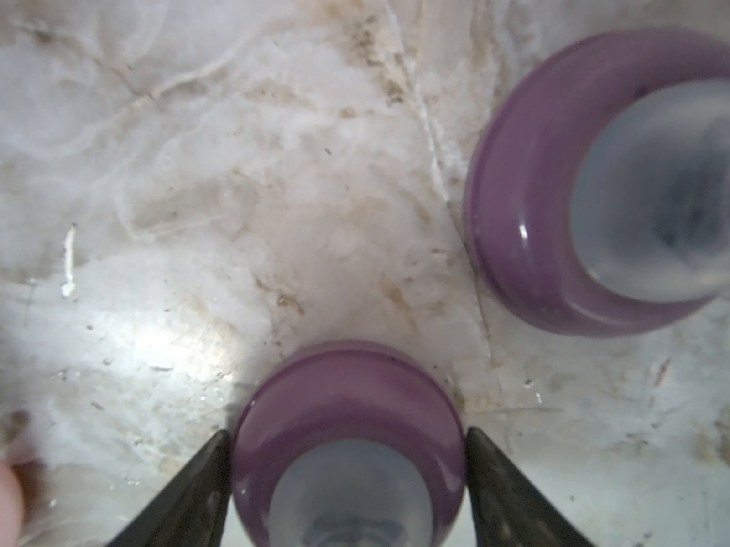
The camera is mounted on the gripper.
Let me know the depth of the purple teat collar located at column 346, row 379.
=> 7.8 cm
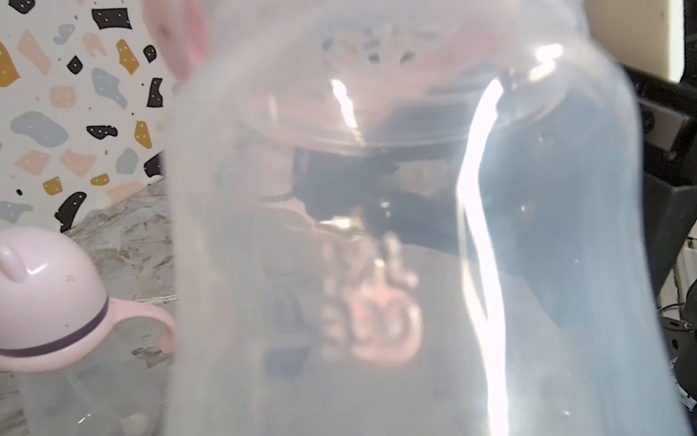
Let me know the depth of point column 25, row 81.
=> 62.1 cm
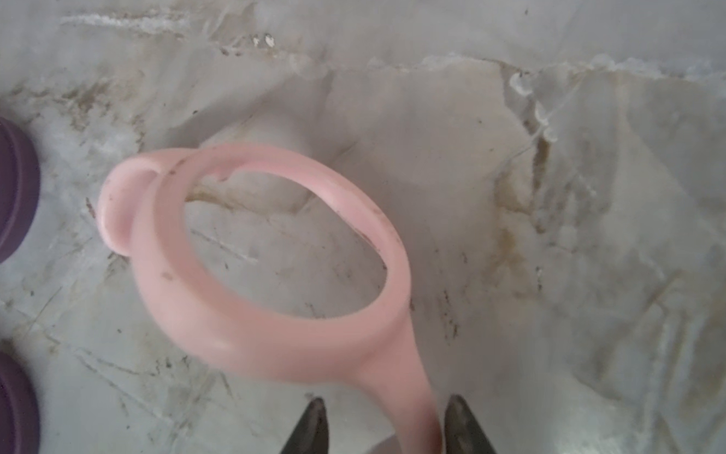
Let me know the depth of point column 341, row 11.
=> 13.4 cm
